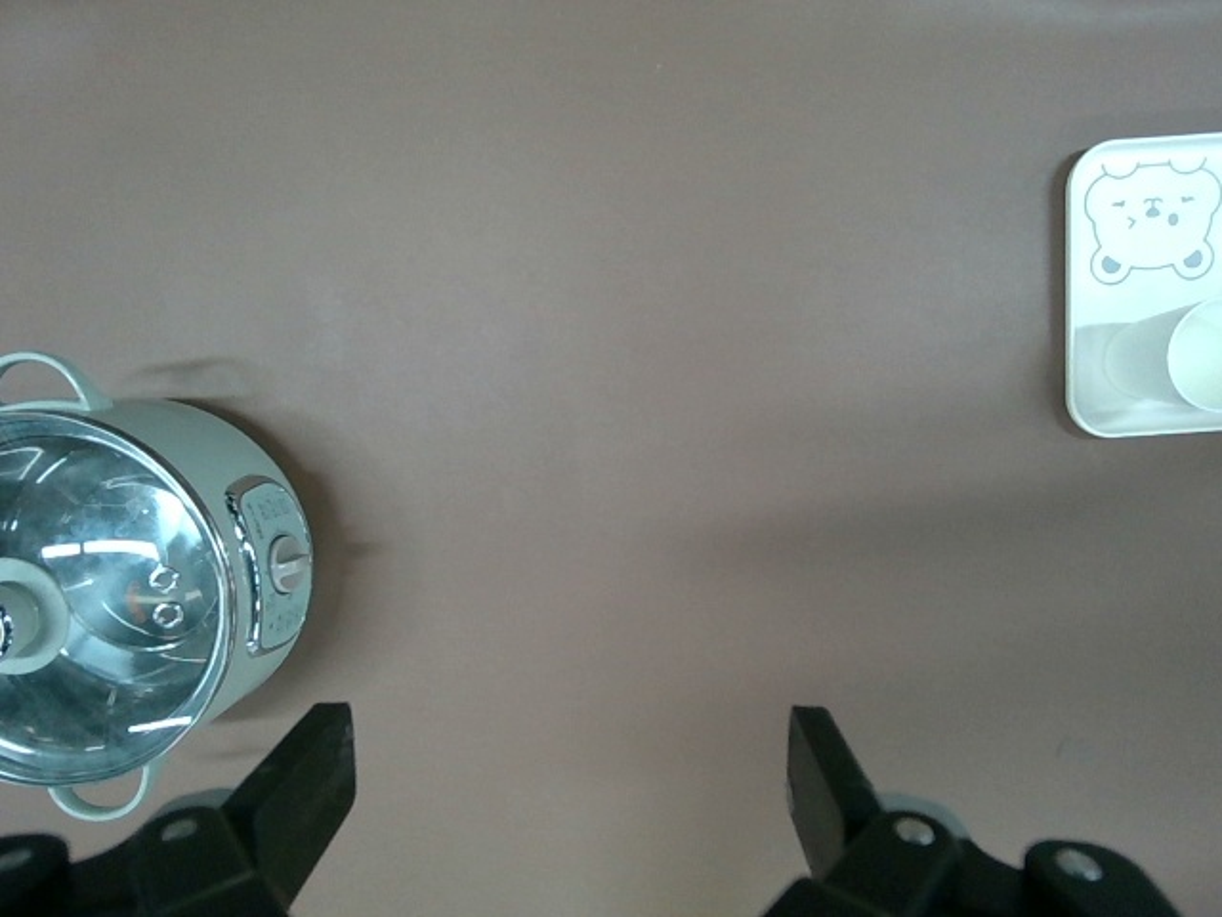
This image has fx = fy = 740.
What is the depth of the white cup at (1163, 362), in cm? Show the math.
Real size: about 6.3 cm
Edge pixels: (1163, 314), (1163, 400)
Size in pixels = 400 - 314 = 86 px
Depth = focal length * real size / size in pixels = 740 * 6.3 / 86 = 54.2 cm
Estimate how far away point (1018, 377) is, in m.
0.574
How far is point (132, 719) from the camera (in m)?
0.518
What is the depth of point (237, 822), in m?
0.115
